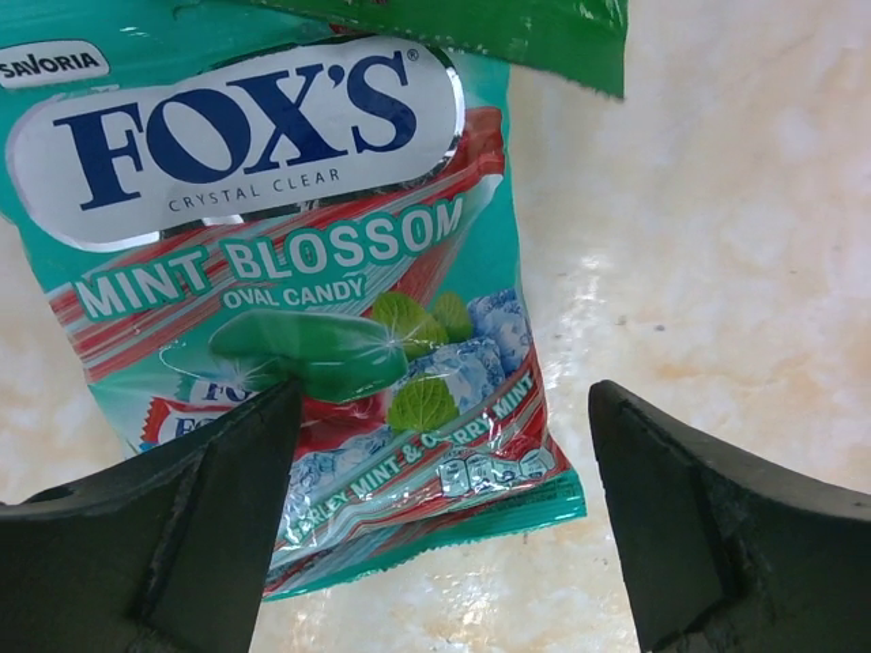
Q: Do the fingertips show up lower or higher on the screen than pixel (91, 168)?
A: Lower.
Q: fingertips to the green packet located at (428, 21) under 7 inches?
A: Yep.
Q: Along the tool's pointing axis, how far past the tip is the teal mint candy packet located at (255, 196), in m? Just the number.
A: 0.015
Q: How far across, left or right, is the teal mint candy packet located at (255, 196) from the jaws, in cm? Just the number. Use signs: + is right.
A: -4.2
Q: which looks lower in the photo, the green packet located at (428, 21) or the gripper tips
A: The gripper tips.
